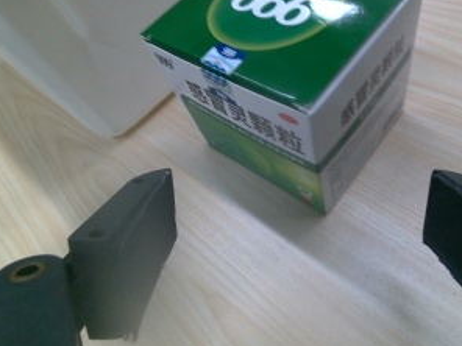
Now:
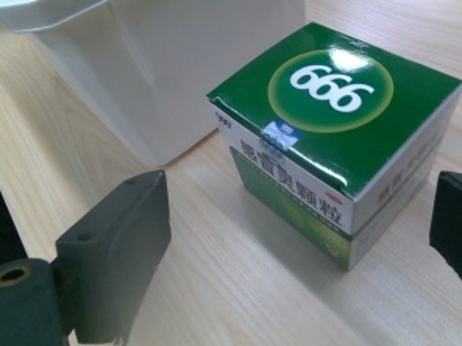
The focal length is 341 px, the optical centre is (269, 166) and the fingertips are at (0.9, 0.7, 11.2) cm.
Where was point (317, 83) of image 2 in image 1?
[261, 2]
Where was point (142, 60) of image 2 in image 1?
[68, 8]
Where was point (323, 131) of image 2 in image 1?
[270, 48]
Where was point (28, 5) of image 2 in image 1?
out of view
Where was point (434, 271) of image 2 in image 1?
[419, 203]
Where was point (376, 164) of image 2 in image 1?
[331, 71]
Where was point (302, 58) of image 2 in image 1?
out of view
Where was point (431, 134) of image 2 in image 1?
[395, 40]
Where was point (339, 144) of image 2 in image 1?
[288, 58]
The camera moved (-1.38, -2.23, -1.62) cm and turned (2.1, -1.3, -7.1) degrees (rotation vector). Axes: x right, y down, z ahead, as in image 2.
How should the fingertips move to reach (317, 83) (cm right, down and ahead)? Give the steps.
In image 1: (261, 2)
Lens distortion: small
Corrected for the turn = (261, 2) rotated by (-2.1, 1.3, 7.1) degrees = (288, 18)
Parallax in y = 18 - 83 = -65 px
Pixels from centre = 18 - 166 = -148 px
Depth = (focal length * move down - pixels from centre * move ahead) / parallax = (341 * (-2.23) - (-148) * (-1.62)) / (-65) = (-760.43 - 239.76) / (-65) = -1000.19 / (-65) = 15.4 cm
Right of the camera = (x - centre x) * depth / focal length = (317 - 269) * 15.4 / 341 = 2.2 cm
Down from the camera = (y - centre y) * depth / focal length = (83 - 166) * 15.4 / 341 = -3.7 cm
Offset = (right, down, depth) - fingertips = (2.2, -3.7, 15.4) - (0.9, 0.7, 11.2) = (1.3, -4.4, 4.2) cm
Between the fingers? no
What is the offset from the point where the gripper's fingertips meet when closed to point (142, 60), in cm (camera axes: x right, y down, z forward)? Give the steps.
In image 1: (68, 8)
Lens distortion: small
Corrected for the turn = (68, 8) rotated by (-2.1, 1.3, 7.1) degrees = (101, 2)
Parallax in y = 2 - 60 = -58 px
Pixels from centre = 2 - 166 = -164 px
Depth = (focal length * move down - pixels from centre * move ahead) / parallax = (341 * (-2.23) - (-164) * (-1.62)) / (-58) = (-760.43 - 265.68) / (-58) = -1026.11 / (-58) = 17.7 cm
Right of the camera = (x - centre x) * depth / focal length = (142 - 269) * 17.7 / 341 = -6.6 cm
Down from the camera = (y - centre y) * depth / focal length = (60 - 166) * 17.7 / 341 = -5.5 cm
Offset = (right, down, depth) - fingertips = (-6.6, -5.5, 17.7) - (0.9, 0.7, 11.2) = (-7.5, -6.2, 6.5) cm
Between the fingers? no
